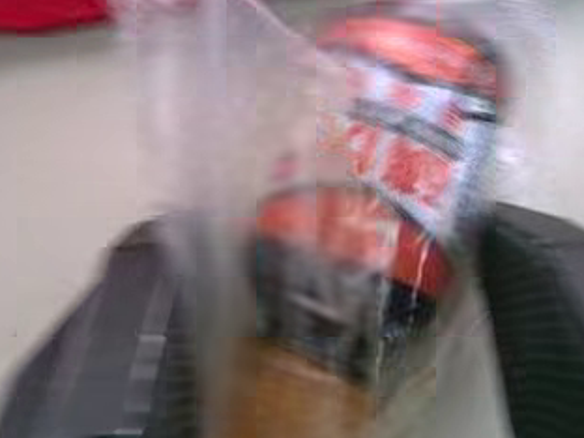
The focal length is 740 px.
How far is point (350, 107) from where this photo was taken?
0.092 meters

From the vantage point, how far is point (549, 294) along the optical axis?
0.242ft

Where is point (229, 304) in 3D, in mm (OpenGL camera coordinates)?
(-8, -10, -87)

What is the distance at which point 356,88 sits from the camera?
0.305ft

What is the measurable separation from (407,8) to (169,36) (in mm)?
35

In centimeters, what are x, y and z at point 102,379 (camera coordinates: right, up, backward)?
(-1.7, -1.4, -6.4)

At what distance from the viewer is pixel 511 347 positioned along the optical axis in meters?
0.084

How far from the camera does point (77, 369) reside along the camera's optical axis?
2.57 inches

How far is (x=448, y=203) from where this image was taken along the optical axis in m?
0.091

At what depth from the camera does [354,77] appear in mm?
94

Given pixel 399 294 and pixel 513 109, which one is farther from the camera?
pixel 513 109

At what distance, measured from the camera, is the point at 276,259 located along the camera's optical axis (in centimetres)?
8.7

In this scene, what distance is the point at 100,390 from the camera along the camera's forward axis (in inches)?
2.50

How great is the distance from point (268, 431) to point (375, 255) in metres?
0.025

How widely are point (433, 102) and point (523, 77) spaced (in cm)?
3.4

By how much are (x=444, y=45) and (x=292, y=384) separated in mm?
50

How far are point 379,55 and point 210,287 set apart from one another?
3.8 cm

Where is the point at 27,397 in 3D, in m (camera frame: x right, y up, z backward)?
(-0.023, -0.016, -0.063)

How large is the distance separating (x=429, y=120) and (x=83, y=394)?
0.177 ft

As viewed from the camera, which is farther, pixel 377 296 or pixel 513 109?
pixel 513 109
